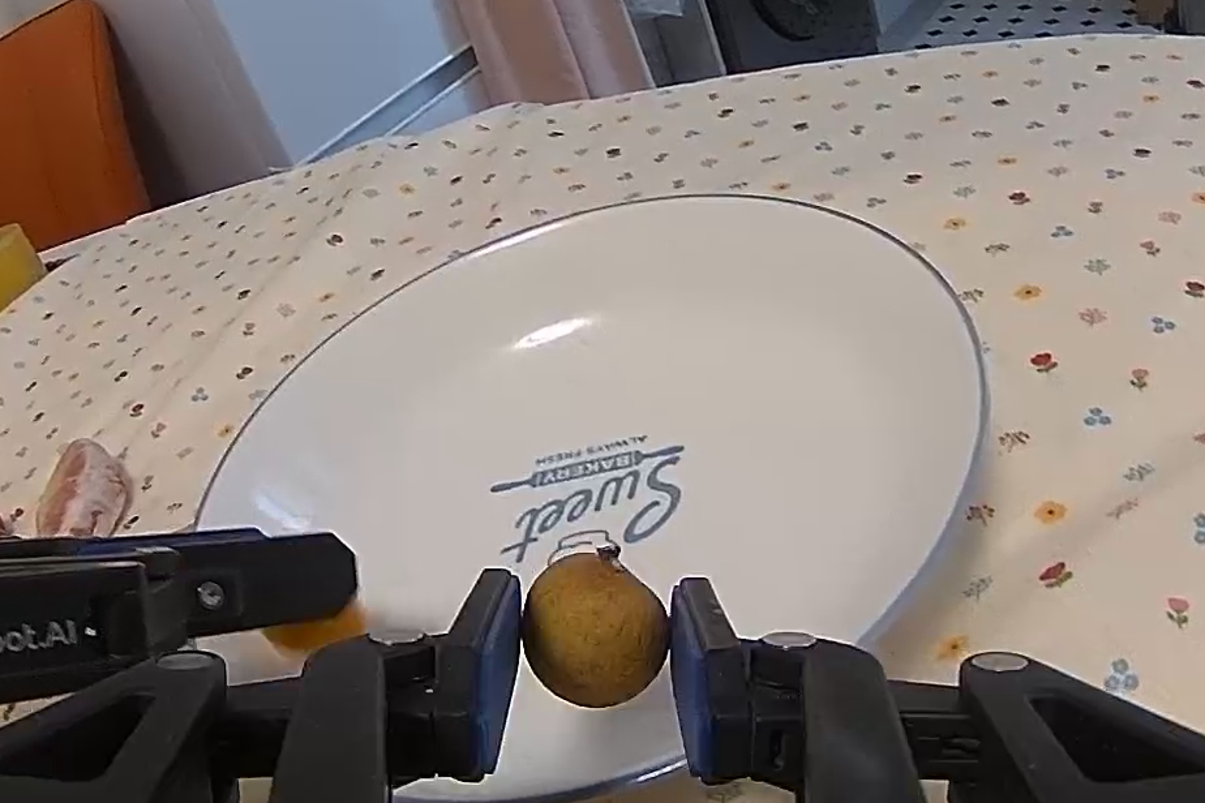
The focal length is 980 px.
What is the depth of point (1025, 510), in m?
0.212
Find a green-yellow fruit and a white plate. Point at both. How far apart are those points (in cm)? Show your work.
Green-yellow fruit: at (591, 622), depth: about 12.5 cm
White plate: at (743, 393), depth: about 26.7 cm
Gap in the image plane: about 4.8 cm
Depth gap = 26.7 - 12.5 = 14.2 cm
Total distance = sqrt(gap in the image plane^2 + depth gap^2) = sqrt(4.8^2 + 14.2^2) = 15.0 cm
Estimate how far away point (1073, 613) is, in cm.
17.7
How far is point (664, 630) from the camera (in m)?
0.129
